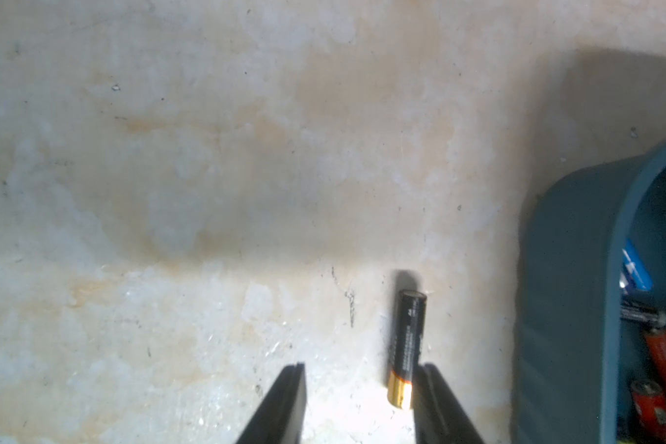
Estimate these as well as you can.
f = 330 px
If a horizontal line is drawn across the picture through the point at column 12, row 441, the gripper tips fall above it.
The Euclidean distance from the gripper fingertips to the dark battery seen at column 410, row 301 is 61 mm.
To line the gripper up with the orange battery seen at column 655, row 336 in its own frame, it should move 153 mm to the right and 53 mm down.
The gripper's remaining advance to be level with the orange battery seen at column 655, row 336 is 61 mm.
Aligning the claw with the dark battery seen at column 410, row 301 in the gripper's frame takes 20 mm to the right and 23 mm down.
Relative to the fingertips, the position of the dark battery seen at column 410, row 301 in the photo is higher.
